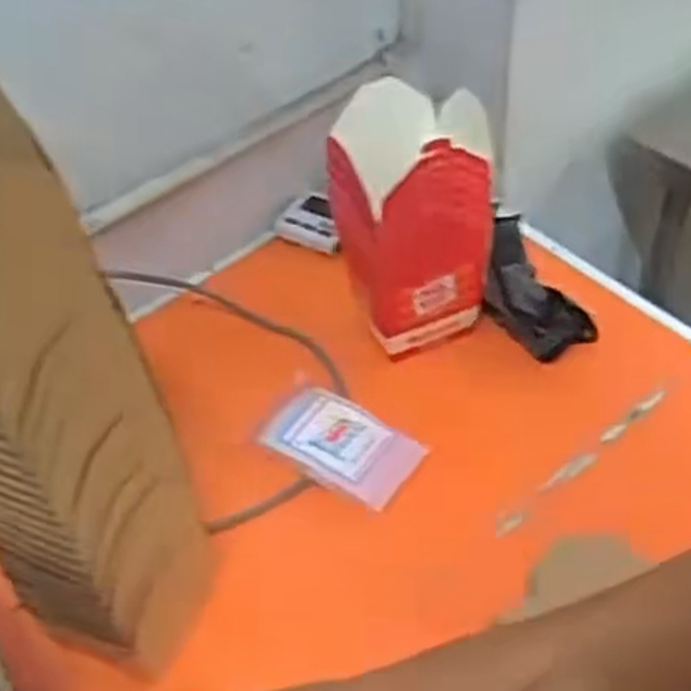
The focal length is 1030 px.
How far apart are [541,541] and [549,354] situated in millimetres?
175

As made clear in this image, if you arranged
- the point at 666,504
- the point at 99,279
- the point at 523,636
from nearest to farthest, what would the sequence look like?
the point at 523,636, the point at 99,279, the point at 666,504

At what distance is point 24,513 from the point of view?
0.578m

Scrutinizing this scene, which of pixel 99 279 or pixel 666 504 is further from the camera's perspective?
pixel 666 504

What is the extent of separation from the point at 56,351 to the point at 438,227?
0.397 meters

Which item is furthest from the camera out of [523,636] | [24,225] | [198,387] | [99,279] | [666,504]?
[198,387]

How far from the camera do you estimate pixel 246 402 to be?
1.034 metres

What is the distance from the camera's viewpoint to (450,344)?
37.40 inches

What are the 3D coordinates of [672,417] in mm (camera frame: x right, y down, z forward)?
(289, 64, 911)

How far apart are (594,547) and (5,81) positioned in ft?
2.191

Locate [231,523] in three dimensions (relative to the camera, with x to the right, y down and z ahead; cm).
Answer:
(-9.5, 14.9, 85.4)

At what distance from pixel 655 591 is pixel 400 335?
21.47 inches

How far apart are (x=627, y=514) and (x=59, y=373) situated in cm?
52.5

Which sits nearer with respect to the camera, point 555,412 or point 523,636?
point 523,636

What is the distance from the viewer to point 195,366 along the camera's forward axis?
101.8 centimetres

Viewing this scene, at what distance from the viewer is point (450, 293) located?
932 mm

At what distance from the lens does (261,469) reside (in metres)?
1.044

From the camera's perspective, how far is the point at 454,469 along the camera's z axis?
0.883m

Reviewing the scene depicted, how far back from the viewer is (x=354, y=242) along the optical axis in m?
0.886

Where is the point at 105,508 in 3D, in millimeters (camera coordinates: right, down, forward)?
(-144, 98, 613)

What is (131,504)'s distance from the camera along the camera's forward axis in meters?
0.631

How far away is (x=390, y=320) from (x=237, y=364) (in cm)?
17.3

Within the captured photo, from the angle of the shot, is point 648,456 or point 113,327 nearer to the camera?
point 113,327
